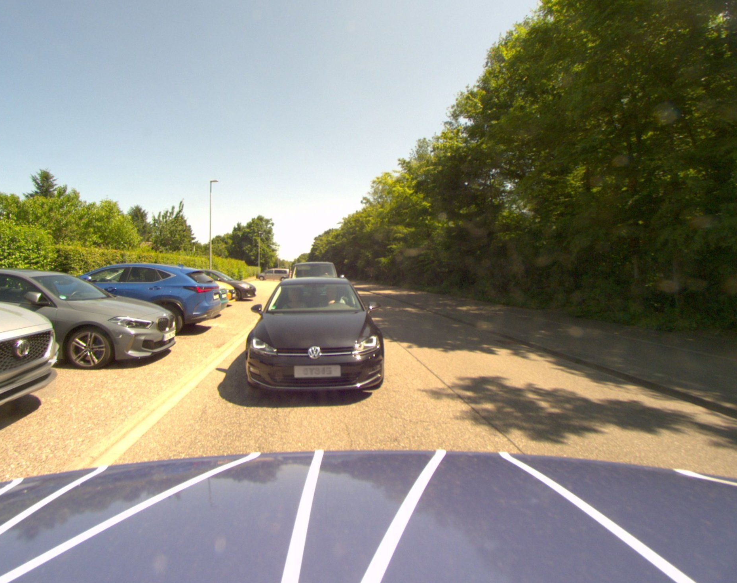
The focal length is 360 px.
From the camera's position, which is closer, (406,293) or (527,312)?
(527,312)

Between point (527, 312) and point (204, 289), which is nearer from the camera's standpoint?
point (204, 289)

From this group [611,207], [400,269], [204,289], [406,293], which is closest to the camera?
[204,289]

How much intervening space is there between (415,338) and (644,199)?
677cm

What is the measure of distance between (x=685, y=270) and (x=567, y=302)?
4.31 m

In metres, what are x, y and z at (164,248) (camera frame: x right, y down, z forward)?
(-15.57, -3.25, 25.21)

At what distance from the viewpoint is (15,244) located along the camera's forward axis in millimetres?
8703

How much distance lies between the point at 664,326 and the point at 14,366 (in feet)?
44.4

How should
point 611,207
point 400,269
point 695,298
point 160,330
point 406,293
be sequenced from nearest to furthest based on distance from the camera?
1. point 160,330
2. point 611,207
3. point 695,298
4. point 406,293
5. point 400,269

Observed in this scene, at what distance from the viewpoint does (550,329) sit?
37.9 feet

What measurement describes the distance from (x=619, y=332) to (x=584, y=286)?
14.5ft

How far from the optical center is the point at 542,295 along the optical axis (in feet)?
57.2

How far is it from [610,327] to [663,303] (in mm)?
1927

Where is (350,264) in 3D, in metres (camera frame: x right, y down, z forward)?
(-3.94, -5.32, 68.68)

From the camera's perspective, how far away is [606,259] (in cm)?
1469

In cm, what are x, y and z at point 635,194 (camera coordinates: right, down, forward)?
(746, -280, 1130)

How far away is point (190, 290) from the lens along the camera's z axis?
7.85 metres

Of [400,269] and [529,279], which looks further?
[400,269]

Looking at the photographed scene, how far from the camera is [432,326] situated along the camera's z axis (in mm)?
11943

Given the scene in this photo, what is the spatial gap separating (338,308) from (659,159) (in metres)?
8.54

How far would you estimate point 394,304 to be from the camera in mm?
19446

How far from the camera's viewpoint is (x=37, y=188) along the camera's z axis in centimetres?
4081

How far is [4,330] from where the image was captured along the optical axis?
3.19m
